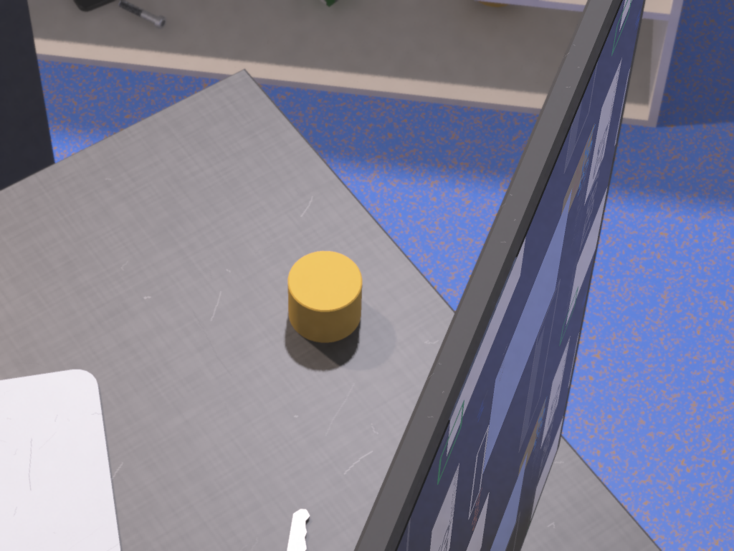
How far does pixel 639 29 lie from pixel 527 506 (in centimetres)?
23.9

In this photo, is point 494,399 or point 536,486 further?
point 536,486

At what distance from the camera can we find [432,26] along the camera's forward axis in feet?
7.690

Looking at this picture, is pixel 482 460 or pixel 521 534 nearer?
pixel 482 460

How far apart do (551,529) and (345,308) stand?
153 millimetres

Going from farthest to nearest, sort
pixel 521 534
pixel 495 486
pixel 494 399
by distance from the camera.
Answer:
pixel 521 534
pixel 495 486
pixel 494 399

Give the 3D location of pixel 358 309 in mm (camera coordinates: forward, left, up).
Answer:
(1034, 5, -18)

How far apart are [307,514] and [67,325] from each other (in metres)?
0.170

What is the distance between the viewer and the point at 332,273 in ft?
3.378

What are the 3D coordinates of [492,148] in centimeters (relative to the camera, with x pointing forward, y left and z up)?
(225.3, -14.1, 14.4)

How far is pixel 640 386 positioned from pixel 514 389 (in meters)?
1.456

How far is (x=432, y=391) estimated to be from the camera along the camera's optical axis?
1.658 feet

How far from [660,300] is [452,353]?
5.413 ft

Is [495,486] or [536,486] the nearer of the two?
[495,486]

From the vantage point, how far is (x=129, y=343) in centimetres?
103.8

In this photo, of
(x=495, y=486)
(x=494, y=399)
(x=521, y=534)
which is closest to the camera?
(x=494, y=399)

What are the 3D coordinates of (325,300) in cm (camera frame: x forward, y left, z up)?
(102.0, 2.1, -1.3)

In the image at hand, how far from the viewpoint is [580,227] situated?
68.4 cm

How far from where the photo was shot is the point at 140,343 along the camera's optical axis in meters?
1.038

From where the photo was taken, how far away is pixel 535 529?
0.979 meters

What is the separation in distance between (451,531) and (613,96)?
0.531 ft

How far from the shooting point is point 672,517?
1.983m

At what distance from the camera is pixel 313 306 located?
40.06 inches
